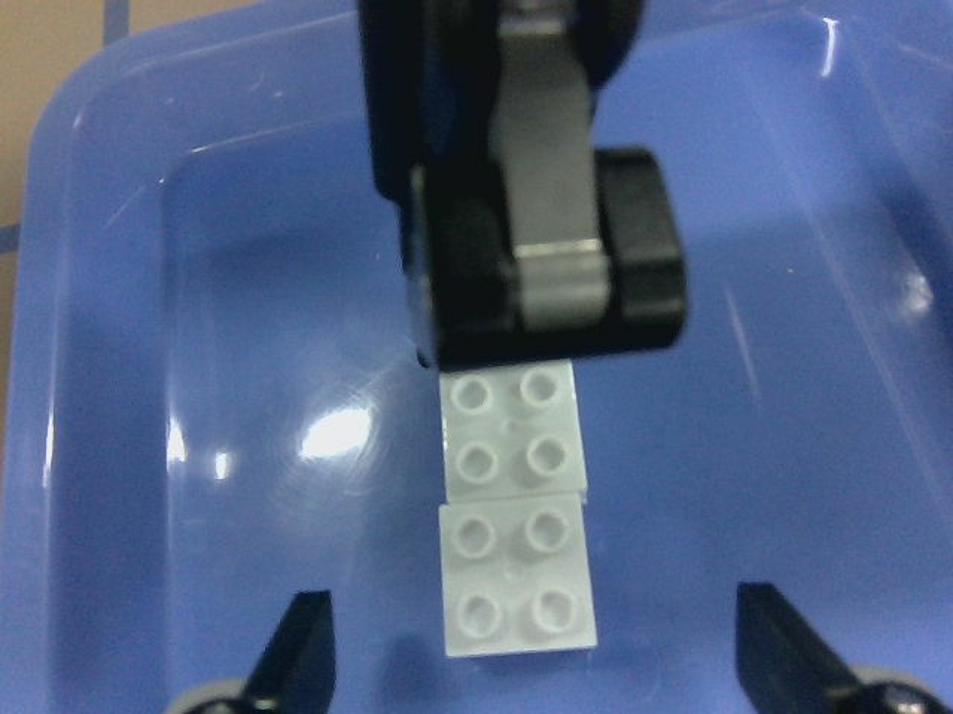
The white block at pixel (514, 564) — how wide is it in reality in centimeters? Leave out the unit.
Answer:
3.1
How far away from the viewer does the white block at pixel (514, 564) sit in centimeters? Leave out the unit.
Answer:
14.6
